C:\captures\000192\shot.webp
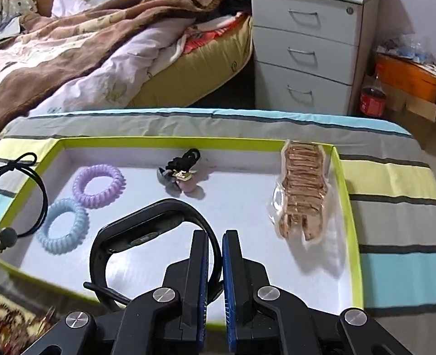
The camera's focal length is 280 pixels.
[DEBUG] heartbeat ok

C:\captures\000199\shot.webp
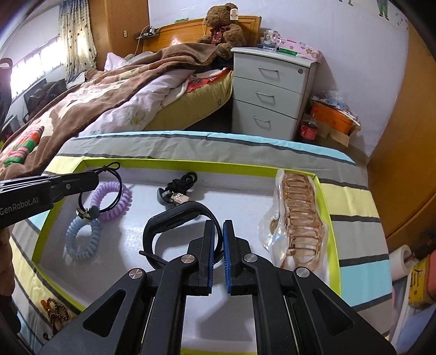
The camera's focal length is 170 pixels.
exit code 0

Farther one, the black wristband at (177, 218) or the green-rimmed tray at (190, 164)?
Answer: green-rimmed tray
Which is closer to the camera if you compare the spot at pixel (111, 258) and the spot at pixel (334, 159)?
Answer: spot at pixel (111, 258)
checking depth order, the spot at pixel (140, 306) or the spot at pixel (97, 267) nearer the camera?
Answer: spot at pixel (140, 306)
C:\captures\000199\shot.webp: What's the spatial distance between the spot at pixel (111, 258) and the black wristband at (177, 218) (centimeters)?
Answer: 8.0
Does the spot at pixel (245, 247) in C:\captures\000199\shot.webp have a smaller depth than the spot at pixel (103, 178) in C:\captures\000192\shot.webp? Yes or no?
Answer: yes
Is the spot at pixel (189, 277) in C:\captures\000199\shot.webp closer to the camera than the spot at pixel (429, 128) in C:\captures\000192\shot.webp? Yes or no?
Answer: yes
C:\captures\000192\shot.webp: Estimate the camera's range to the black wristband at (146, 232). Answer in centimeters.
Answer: 12.9
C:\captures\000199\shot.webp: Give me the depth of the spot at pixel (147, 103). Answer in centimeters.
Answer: 50.3
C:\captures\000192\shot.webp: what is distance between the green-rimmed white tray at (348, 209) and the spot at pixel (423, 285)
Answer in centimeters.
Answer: 9.0
